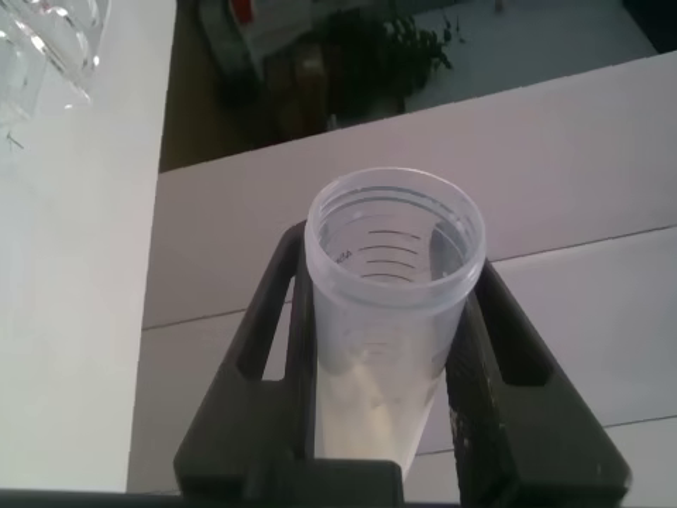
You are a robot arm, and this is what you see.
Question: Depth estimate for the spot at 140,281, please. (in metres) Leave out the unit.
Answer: 0.362

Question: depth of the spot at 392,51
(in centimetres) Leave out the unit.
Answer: 391.1

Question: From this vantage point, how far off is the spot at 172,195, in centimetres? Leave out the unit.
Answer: 121.3

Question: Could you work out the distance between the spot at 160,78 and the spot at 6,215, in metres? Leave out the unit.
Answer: 0.278

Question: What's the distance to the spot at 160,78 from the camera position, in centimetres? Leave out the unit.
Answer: 47.6

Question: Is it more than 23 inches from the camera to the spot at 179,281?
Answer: yep

